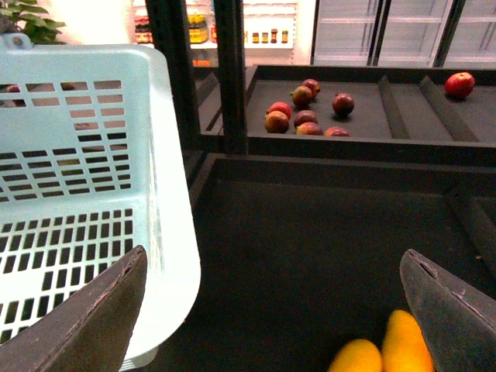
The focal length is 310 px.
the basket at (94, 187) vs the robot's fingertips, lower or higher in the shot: higher
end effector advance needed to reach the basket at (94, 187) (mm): 254
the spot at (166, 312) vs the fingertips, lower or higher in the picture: lower
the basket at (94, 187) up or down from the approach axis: down
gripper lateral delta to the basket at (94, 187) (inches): left: 7.9
